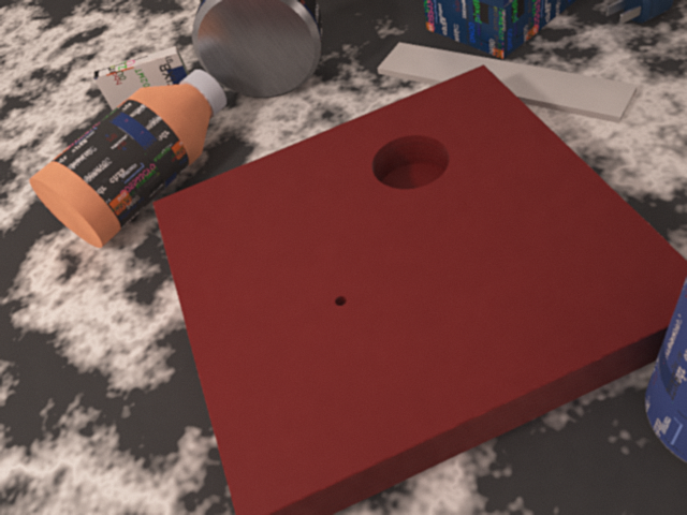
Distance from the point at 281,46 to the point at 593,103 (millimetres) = 199
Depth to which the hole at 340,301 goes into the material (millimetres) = 6
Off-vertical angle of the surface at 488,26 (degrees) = 0
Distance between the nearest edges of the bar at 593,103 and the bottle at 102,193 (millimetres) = 107
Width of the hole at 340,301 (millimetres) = 6
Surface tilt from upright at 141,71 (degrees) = 0
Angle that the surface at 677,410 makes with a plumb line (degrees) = 0
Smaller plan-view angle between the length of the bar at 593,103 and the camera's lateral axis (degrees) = 32
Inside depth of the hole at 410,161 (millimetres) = 22
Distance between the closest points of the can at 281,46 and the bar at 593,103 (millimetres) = 42
